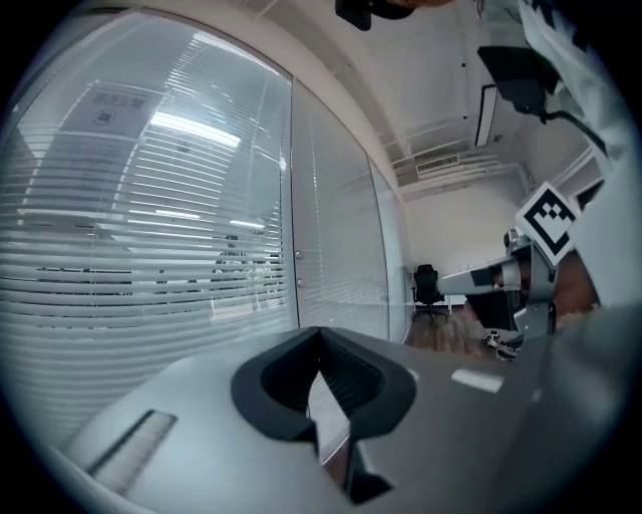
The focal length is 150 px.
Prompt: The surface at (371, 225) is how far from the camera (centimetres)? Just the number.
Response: 94.3

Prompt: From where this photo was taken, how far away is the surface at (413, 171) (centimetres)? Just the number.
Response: 212.0

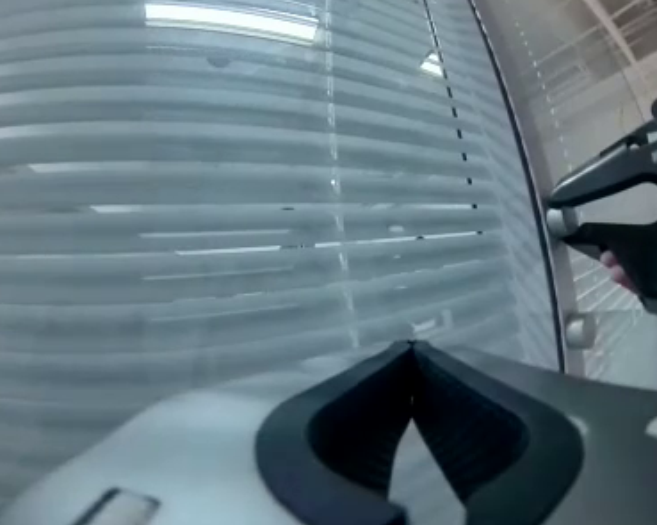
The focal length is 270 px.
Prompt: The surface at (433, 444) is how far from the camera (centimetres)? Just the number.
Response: 9.5

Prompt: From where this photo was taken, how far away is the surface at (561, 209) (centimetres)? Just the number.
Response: 15.3

